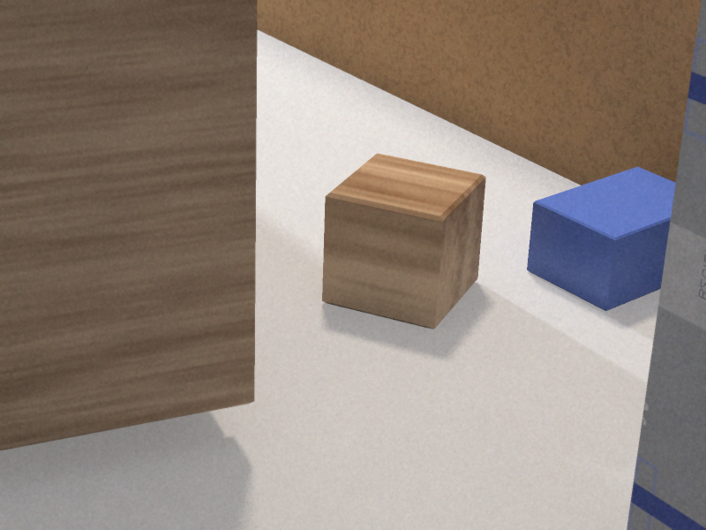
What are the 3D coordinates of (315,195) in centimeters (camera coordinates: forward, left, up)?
(44.6, 1.1, 2.0)

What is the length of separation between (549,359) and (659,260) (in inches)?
1.96

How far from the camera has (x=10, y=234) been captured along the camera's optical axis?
0.281 meters

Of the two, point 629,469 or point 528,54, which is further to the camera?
point 528,54

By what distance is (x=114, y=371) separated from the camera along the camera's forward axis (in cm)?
30.3

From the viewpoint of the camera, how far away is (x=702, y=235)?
0.817 feet

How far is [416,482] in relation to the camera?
0.316 meters

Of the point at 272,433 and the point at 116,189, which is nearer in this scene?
the point at 116,189

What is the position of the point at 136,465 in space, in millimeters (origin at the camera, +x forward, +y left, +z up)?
(318, 45, -42)

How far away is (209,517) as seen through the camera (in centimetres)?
30.2

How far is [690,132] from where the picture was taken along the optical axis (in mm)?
246

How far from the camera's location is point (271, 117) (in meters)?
0.502

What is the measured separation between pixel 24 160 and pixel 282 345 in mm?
106

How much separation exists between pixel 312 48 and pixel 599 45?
148mm

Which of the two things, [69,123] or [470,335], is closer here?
[69,123]

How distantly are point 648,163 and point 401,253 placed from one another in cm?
10.2

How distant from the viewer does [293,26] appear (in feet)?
1.852

